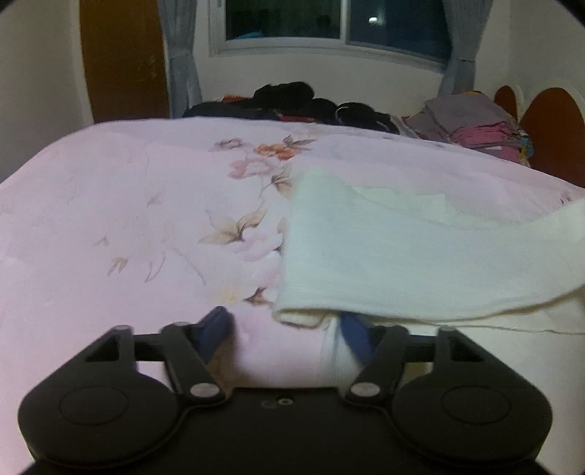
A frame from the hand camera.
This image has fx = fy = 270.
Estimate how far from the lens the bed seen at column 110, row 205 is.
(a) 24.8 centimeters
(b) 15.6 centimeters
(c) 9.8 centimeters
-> a
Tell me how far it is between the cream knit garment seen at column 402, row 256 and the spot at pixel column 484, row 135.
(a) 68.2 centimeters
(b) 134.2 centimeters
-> b
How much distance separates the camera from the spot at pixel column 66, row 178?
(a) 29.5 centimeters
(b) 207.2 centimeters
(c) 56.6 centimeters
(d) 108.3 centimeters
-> a
